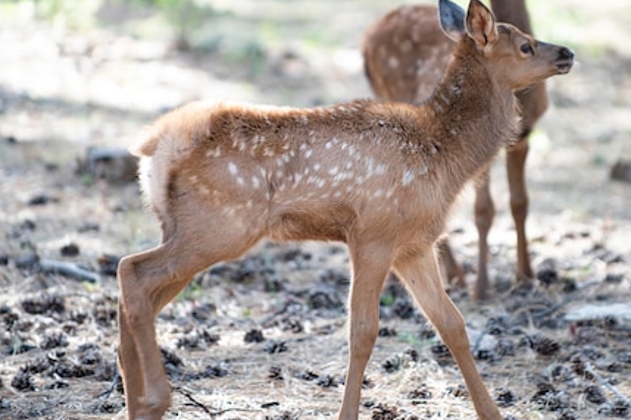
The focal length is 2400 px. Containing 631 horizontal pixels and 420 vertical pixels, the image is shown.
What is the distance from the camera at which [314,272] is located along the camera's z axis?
1881 cm

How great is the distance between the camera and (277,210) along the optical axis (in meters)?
11.9

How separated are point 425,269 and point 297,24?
90.5ft

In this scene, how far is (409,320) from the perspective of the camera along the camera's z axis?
54.0 ft

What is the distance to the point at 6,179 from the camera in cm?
2187

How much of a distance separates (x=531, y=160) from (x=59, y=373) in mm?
13479

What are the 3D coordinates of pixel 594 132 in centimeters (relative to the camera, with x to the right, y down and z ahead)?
(331, -91, 2836)

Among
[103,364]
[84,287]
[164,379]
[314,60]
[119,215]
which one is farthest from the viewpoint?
[314,60]

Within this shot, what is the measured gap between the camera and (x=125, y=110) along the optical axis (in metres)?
27.4

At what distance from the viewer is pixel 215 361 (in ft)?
47.1

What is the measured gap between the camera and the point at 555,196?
23.5 metres

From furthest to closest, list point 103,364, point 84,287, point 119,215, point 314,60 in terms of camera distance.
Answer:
point 314,60 → point 119,215 → point 84,287 → point 103,364

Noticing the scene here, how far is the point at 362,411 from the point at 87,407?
146cm

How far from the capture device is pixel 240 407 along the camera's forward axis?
12.7 metres

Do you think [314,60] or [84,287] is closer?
[84,287]

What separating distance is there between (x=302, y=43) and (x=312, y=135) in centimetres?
2429

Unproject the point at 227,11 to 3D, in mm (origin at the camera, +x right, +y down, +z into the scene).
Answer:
(-1465, -3307, 39779)

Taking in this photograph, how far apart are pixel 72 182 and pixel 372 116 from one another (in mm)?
9821

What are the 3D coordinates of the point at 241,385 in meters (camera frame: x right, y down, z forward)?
(-0.41, 0.99, 13.51)

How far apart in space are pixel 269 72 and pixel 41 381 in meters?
19.4

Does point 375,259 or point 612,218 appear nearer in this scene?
point 375,259

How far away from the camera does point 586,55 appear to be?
3561cm
